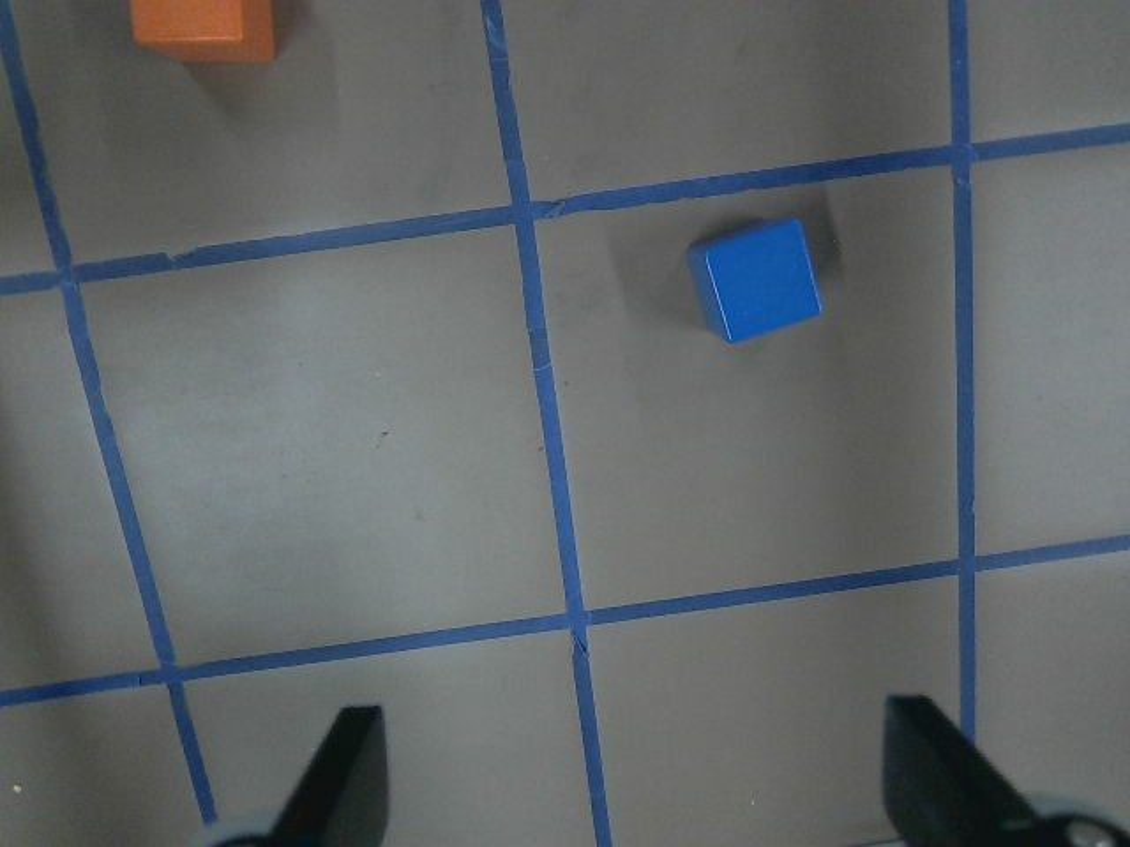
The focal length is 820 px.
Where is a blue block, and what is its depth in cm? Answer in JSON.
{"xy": [754, 277], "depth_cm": 40.1}
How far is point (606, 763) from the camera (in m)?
0.518
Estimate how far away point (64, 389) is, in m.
0.449
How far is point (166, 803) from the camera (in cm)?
51.2
